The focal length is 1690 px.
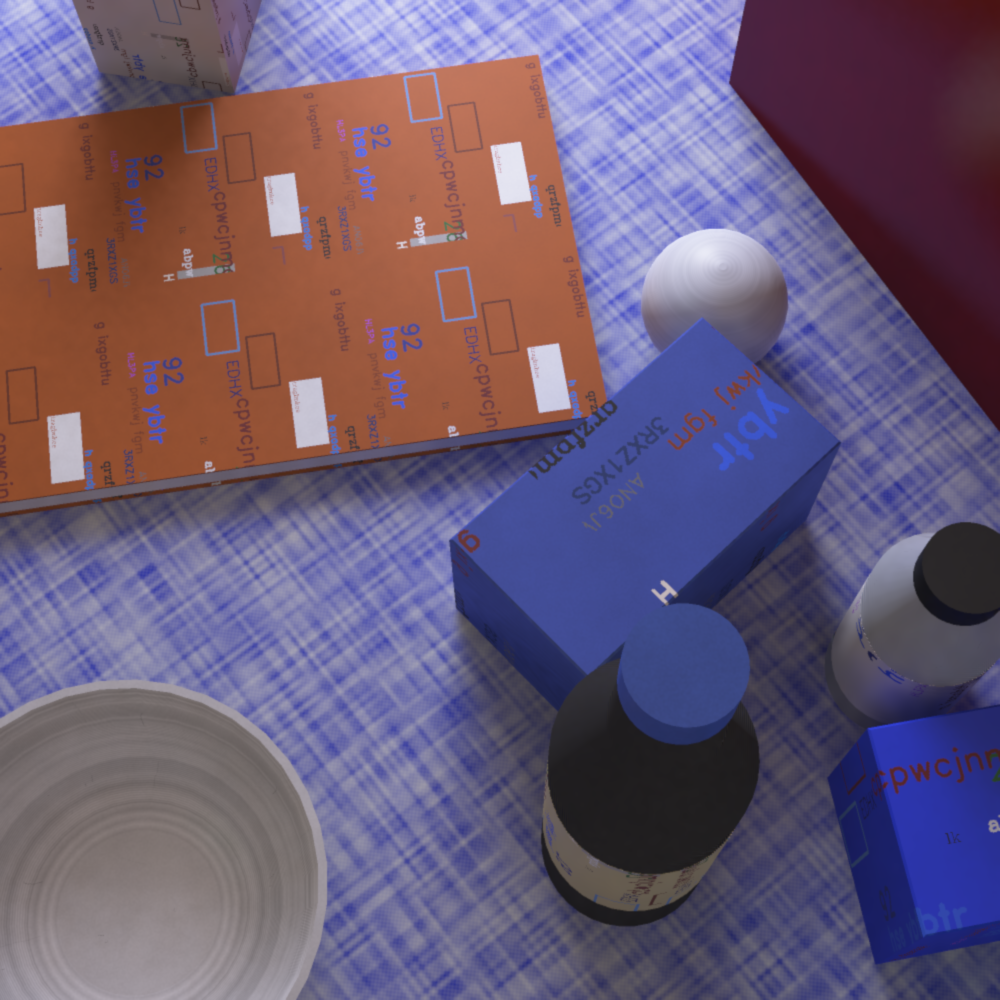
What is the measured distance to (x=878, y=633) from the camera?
553mm

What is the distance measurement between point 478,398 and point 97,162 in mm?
191

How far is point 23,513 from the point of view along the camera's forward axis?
65.7 cm

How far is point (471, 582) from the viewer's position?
591 millimetres

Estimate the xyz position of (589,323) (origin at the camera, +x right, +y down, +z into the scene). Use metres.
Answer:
(0.035, -0.070, 0.671)

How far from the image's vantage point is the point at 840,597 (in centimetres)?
64.4

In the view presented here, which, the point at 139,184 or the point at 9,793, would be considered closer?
the point at 9,793

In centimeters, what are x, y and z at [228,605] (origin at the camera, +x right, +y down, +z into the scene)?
(-10.3, 4.0, 64.4)

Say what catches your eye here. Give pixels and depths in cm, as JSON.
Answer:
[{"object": "ball", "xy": [716, 291], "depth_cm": 63.0}, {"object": "bottle", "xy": [650, 768], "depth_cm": 43.2}]

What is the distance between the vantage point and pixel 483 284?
0.678m

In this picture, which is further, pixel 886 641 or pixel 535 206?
pixel 535 206

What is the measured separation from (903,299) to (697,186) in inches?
3.87

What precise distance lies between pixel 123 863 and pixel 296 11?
0.374m

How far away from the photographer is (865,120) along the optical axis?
63.9 centimetres

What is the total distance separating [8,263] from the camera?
26.86 inches

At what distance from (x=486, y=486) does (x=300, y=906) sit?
179 millimetres

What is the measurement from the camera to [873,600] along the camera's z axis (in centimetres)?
55.5

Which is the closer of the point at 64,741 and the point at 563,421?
the point at 64,741
